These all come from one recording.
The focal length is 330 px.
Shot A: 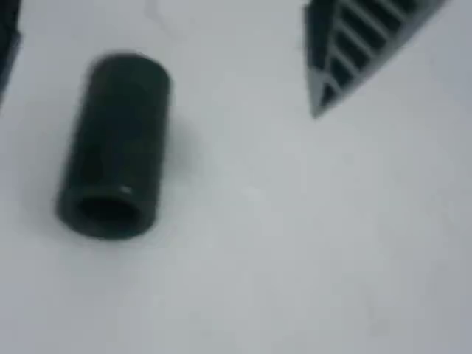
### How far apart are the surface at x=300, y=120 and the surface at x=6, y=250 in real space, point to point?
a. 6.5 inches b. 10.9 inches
a. 6.5 inches

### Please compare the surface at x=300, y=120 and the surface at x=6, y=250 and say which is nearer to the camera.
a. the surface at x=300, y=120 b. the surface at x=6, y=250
a. the surface at x=300, y=120

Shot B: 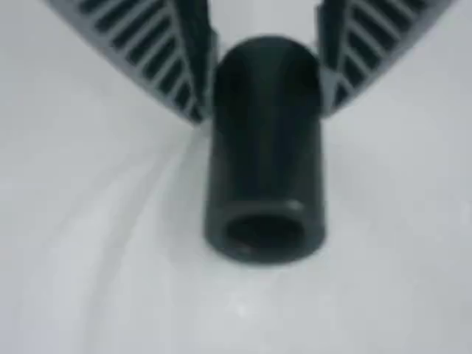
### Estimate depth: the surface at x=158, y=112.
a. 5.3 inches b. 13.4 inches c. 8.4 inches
a. 5.3 inches

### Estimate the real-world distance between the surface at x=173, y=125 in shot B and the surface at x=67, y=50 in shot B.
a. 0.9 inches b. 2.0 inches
b. 2.0 inches

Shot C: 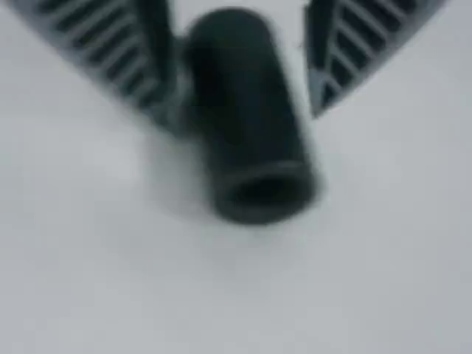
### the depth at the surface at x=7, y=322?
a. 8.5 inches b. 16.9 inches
a. 8.5 inches

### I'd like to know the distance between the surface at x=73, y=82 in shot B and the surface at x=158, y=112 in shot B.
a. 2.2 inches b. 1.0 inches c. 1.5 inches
c. 1.5 inches

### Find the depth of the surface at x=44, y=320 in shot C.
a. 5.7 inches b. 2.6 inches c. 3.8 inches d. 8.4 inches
d. 8.4 inches

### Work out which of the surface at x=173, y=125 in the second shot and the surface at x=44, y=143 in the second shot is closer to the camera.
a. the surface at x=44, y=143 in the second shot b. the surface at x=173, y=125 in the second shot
b. the surface at x=173, y=125 in the second shot

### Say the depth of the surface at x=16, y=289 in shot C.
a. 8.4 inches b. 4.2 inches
a. 8.4 inches

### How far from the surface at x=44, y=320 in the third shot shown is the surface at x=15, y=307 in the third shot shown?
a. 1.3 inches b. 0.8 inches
b. 0.8 inches

